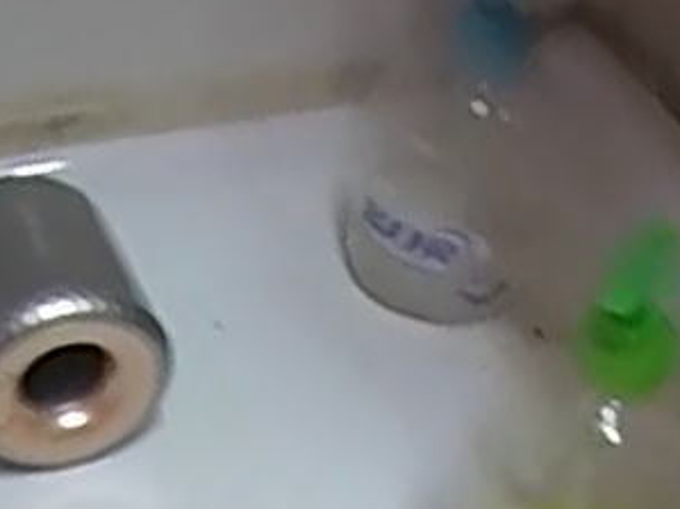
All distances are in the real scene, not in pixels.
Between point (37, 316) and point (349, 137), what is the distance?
198mm

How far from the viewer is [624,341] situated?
1.474 feet

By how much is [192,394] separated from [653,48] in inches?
10.05

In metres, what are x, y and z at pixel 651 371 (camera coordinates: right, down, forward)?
(0.091, 0.034, 0.461)

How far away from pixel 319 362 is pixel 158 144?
0.388ft

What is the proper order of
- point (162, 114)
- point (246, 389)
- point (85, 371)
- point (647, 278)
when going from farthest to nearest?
point (162, 114), point (246, 389), point (85, 371), point (647, 278)

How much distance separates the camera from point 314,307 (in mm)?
660

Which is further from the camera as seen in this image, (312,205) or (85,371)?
(312,205)

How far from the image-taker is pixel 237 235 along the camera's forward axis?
2.192 feet

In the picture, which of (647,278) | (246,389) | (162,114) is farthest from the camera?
(162,114)

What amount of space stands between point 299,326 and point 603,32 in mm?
190

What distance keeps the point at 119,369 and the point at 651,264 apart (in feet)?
0.705

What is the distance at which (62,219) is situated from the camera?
0.565m

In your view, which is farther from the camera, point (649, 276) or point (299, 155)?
point (299, 155)

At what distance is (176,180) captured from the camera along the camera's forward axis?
2.211ft

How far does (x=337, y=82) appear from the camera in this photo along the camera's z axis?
72.8 cm

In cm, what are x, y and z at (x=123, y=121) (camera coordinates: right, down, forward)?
(-9.4, -5.8, 71.4)

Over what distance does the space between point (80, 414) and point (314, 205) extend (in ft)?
0.489

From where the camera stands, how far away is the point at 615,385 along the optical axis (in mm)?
460

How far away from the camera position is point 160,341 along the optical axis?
1.902ft

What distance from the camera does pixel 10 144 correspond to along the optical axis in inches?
26.99

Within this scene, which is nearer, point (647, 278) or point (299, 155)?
point (647, 278)

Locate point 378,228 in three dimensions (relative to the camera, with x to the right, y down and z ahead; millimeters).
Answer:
(15, -10, 635)
